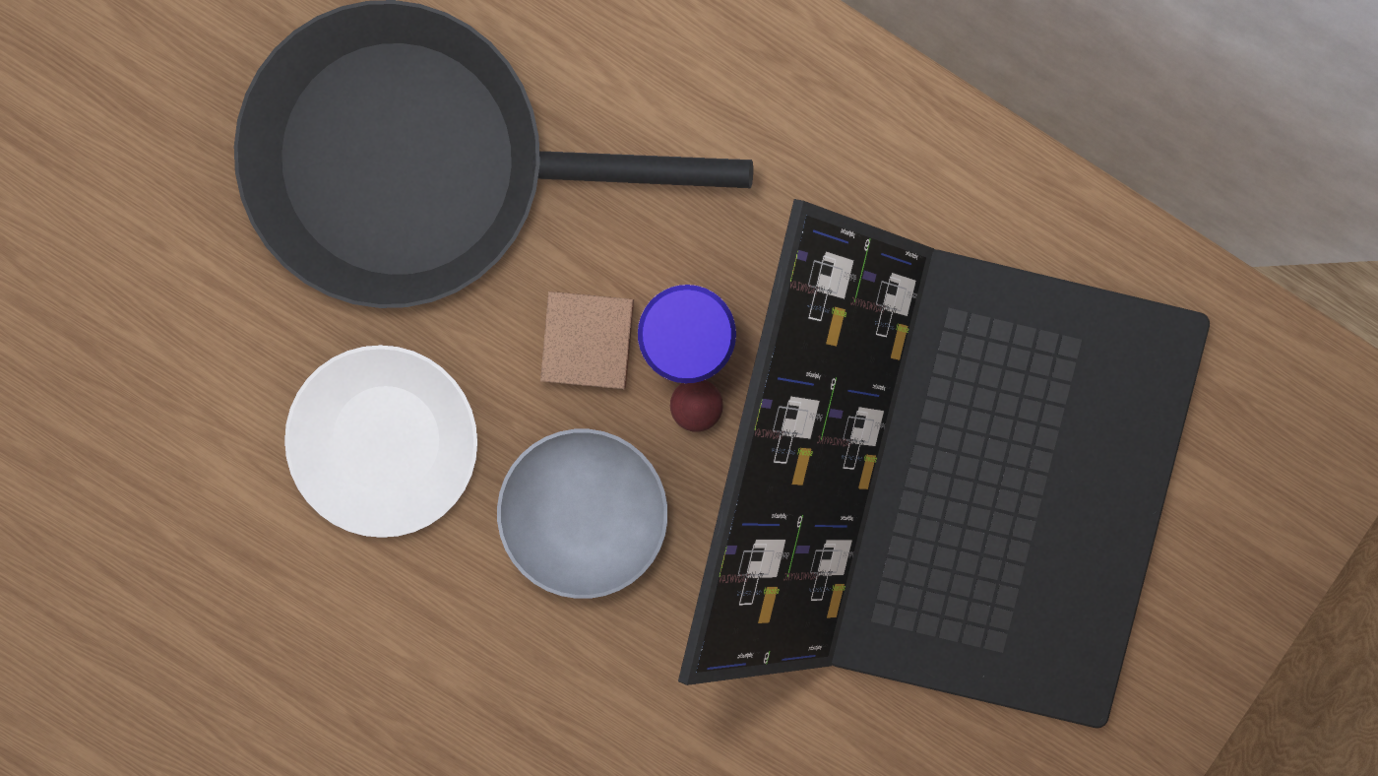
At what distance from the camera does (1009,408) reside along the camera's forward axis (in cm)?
128.9

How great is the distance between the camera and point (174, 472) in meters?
1.307

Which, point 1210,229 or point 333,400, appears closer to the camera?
point 333,400

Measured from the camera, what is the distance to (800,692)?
4.318 ft

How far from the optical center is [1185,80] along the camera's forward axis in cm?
150.1

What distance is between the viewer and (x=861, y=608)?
130.0cm

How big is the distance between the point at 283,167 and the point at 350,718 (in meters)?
0.455

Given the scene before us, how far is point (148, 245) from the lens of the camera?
1.296m

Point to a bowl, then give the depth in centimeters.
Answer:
[582,513], 130.4 centimeters

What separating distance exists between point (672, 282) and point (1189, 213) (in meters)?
0.953

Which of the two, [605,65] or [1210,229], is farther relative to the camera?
[1210,229]

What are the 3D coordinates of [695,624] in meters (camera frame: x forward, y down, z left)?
(1.124, 0.167, -0.005)

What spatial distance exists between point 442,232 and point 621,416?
0.682 ft

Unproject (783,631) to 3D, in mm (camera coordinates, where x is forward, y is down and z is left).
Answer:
(1223, 187, -73)

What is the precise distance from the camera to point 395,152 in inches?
50.67

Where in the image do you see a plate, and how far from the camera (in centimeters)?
(381, 441), 130.1 centimeters

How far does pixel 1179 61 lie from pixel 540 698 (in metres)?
0.811

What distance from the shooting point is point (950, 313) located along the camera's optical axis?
1.285 metres
